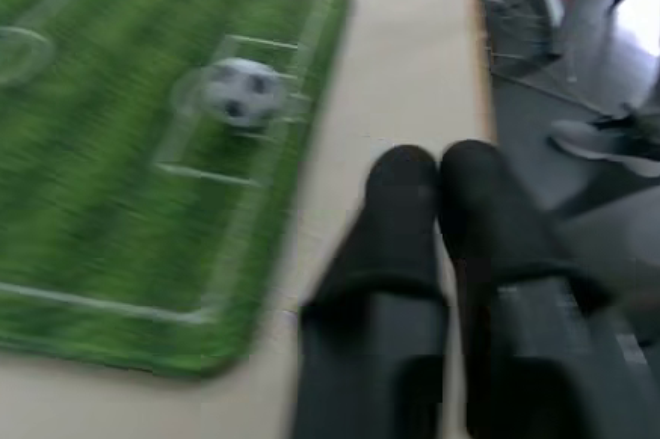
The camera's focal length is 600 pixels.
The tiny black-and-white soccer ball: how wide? about 1.1 in
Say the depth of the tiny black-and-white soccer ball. about 7.6 in
